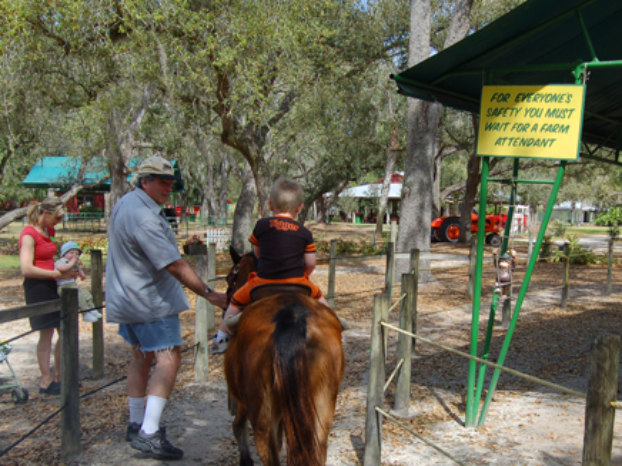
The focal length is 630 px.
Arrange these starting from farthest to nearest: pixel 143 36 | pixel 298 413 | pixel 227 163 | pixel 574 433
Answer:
pixel 227 163 > pixel 143 36 > pixel 574 433 > pixel 298 413

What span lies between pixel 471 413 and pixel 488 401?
19 cm

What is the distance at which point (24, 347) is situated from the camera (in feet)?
29.4

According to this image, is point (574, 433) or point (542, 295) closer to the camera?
point (574, 433)

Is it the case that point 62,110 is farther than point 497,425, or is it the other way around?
point 62,110

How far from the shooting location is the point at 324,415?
3221 mm

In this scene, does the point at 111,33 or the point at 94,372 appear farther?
the point at 111,33

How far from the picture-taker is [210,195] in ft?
146

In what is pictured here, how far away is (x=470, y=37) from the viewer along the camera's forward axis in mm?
4820

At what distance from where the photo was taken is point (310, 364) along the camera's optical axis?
10.4 ft

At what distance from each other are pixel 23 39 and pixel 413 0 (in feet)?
25.6

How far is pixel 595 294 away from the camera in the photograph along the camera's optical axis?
1384 cm

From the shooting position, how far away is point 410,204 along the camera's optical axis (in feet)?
47.7

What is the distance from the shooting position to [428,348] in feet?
27.7

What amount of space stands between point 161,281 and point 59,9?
8.67m

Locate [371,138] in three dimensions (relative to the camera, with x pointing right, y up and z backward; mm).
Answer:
(2803, 4239, -28455)

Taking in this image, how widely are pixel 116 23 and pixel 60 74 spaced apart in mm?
3509

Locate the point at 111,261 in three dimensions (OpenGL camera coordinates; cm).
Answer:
(-136, -21, -450)

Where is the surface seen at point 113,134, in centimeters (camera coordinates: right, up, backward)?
(-511, 255, -1730)

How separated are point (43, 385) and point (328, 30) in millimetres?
8988

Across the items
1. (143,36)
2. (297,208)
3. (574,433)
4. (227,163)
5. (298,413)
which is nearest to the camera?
(298,413)

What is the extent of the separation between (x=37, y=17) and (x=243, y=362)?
1063cm

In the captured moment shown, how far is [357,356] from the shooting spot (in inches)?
315
